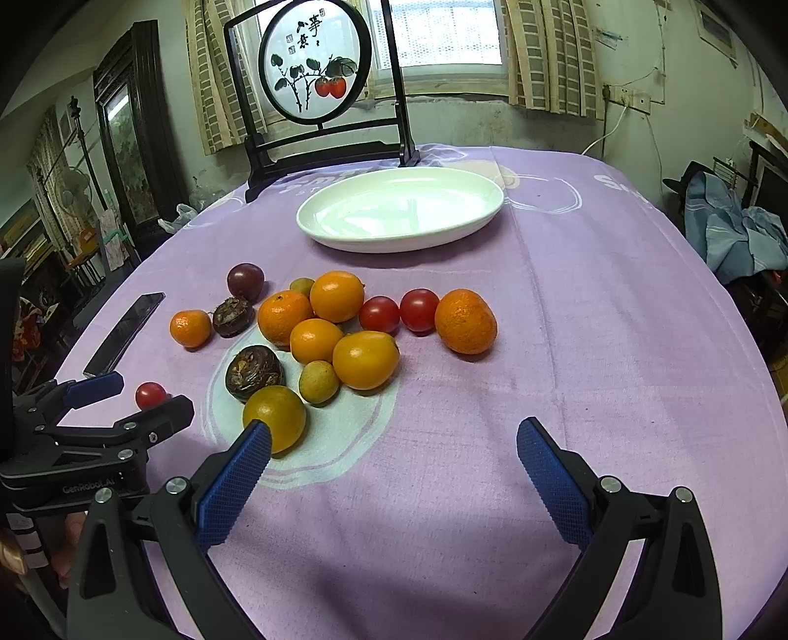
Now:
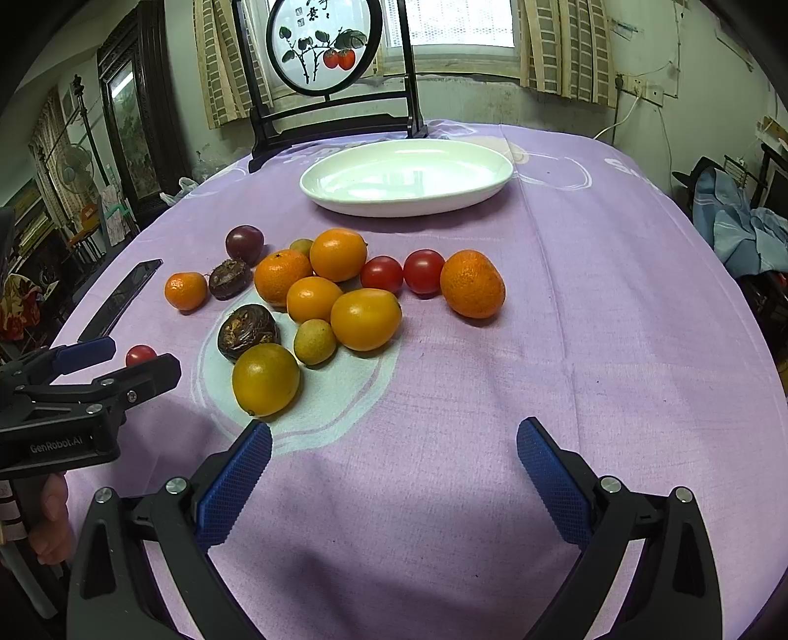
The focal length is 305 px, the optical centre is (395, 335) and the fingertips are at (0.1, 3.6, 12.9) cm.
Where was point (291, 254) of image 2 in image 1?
[291, 295]
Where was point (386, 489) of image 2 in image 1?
[390, 517]
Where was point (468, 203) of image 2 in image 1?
[460, 235]
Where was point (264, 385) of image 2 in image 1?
[273, 426]
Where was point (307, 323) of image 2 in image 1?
[311, 365]
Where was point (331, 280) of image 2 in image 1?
[331, 322]
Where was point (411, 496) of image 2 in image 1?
[413, 523]
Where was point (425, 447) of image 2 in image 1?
[425, 479]
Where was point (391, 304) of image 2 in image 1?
[389, 345]
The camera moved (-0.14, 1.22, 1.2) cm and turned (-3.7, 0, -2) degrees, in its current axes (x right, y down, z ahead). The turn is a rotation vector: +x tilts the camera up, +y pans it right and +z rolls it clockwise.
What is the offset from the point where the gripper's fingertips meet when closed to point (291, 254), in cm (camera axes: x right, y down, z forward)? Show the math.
Match in image 1: (291, 295)
Lens distortion: too large to triangulate
Depth ≈ 20.8 cm
Right of the camera ≈ -7.6 cm
Down from the camera ≈ -6.0 cm
Offset = (right, down, depth) - fingertips = (-7.6, -6.0, 20.8) - (0.1, 3.6, 12.9) = (-7.7, -9.6, 7.9) cm
Is that point where the fingertips would close? no
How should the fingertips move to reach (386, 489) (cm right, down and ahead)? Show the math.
Match in image 1: (390, 517)
Lens distortion: too large to triangulate
Depth ≈ 12.9 cm
Right of the camera ≈ -0.4 cm
Down from the camera ≈ 7.1 cm
Offset = (right, down, depth) - fingertips = (-0.4, 7.1, 12.9) - (0.1, 3.6, 12.9) = (-0.5, 3.5, 0.0) cm
Is that point where the fingertips would close? no
